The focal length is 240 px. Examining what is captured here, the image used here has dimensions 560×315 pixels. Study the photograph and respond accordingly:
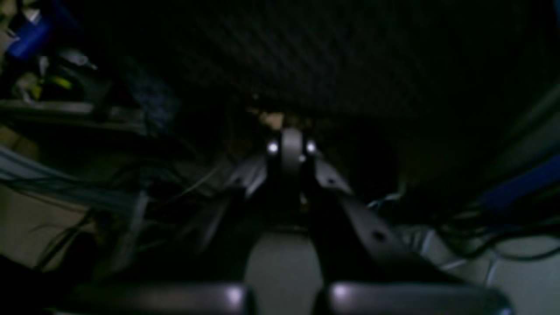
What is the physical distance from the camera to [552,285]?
286 millimetres

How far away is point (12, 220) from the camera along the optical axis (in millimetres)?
451
